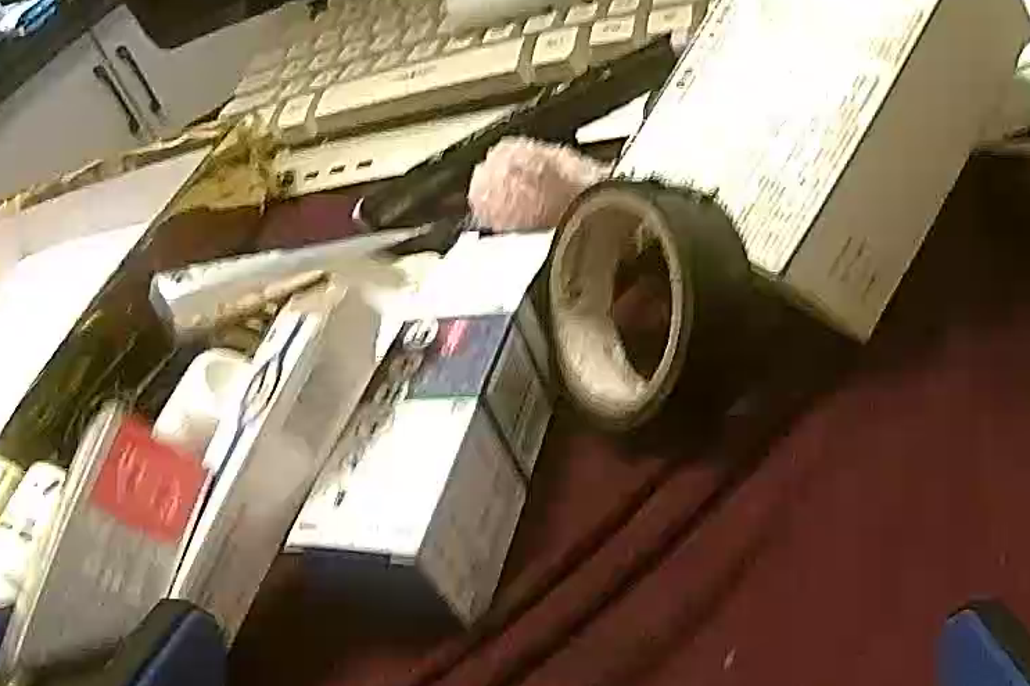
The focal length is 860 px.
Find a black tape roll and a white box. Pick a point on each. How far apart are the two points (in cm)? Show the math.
Black tape roll: at (618, 221), depth: about 20.1 cm
White box: at (835, 94), depth: about 17.9 cm
Gap across the image: about 5.5 cm
Depth gap = 20.1 - 17.9 = 2.2 cm
Distance = sqrt(gap across the image^2 + depth gap^2) = sqrt(5.5^2 + 2.2^2) = 5.9 cm
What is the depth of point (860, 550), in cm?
16.4
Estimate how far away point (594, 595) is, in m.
0.18
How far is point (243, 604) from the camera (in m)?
0.17
